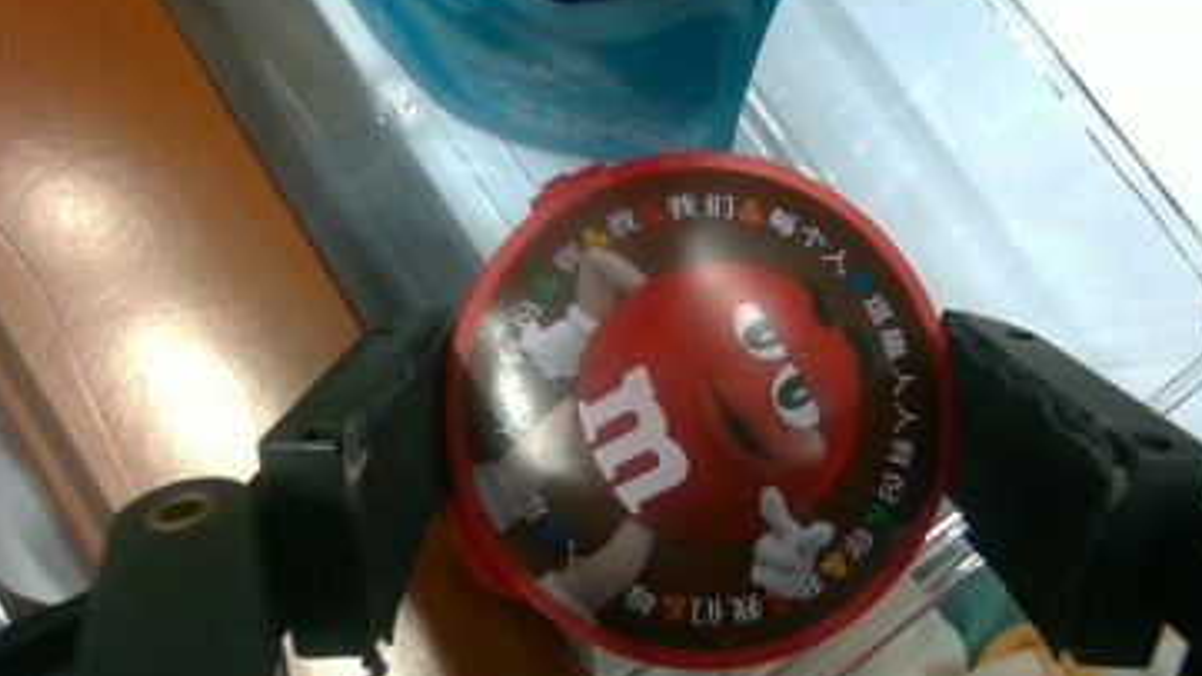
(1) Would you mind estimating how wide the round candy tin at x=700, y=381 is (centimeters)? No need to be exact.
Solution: To grasp the round candy tin at x=700, y=381, the gripper must open about 6 centimeters.
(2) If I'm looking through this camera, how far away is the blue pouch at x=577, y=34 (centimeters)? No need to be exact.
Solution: From the viewpoint of this photo, the blue pouch at x=577, y=34 is 10 centimeters away.
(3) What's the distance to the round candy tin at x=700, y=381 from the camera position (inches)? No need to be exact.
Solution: From where the picture was taken, the round candy tin at x=700, y=381 is about 3 inches away.
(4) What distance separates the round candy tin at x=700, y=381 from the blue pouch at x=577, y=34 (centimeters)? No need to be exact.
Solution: The actual distance between the round candy tin at x=700, y=381 and the blue pouch at x=577, y=34 is close to 5 centimeters.
